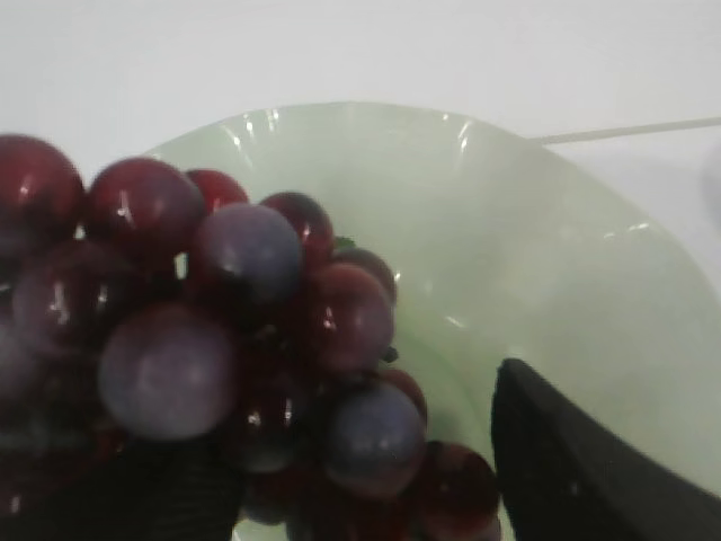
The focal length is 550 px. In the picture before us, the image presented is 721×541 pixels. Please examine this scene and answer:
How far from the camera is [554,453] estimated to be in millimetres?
87

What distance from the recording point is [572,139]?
0.254 m

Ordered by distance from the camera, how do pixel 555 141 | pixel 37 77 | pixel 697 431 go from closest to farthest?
pixel 697 431
pixel 555 141
pixel 37 77

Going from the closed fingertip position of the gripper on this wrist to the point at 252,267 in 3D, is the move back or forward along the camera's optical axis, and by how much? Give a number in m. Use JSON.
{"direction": "back", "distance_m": 0.031}

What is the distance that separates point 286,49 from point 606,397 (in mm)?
219

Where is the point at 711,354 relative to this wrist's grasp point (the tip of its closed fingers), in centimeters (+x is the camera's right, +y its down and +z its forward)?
(9.4, -0.4, 3.3)

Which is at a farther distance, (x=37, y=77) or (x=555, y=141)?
(x=37, y=77)

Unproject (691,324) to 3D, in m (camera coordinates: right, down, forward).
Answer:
(0.094, 0.020, 0.159)

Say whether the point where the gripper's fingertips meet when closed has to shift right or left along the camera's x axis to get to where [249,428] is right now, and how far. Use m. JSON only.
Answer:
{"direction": "left", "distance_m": 0.020}

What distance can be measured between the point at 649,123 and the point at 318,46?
16.4 centimetres

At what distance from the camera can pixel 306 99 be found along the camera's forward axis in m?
0.268

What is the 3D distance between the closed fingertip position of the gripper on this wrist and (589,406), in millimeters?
86

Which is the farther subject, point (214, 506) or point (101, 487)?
point (214, 506)

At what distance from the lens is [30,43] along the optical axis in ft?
0.944

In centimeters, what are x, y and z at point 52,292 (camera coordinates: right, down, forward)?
(-4.7, 0.6, 8.4)

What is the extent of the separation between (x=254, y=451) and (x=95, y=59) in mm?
260

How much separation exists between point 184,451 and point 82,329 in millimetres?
24

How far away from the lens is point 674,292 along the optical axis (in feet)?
0.544

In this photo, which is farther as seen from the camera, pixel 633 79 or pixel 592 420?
pixel 633 79

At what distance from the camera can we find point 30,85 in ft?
0.896

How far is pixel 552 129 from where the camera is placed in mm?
258

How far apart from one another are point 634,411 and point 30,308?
15.6cm

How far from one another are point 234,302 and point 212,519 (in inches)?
1.53

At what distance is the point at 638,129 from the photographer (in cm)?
25.7

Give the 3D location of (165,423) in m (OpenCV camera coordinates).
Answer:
(-0.027, 0.024, 0.078)

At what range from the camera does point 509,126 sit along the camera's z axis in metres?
0.259

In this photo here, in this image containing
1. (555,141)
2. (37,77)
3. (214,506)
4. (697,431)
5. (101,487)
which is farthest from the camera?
(37,77)
